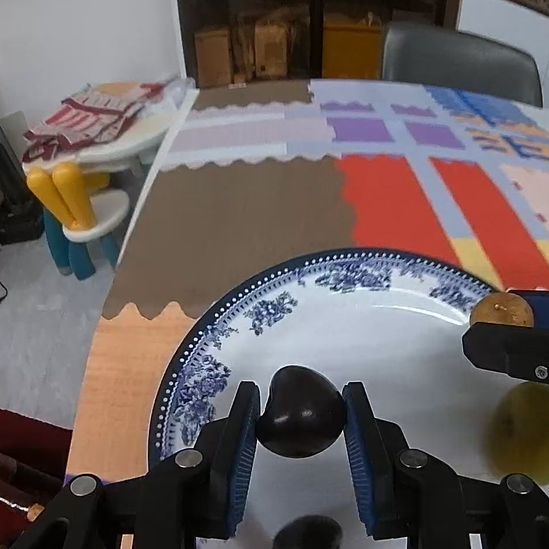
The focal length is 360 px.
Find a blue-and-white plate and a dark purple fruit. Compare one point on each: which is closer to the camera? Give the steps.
Blue-and-white plate: pixel (383, 319), depth ~ 19.4 cm
Dark purple fruit: pixel (302, 419), depth ~ 10.1 cm
Comparison: 10.1 < 19.4
Closer to the camera: dark purple fruit
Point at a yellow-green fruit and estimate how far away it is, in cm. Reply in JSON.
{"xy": [531, 421], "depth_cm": 11.8}
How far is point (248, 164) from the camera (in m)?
0.30
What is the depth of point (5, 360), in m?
0.95
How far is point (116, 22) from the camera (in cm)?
92.9
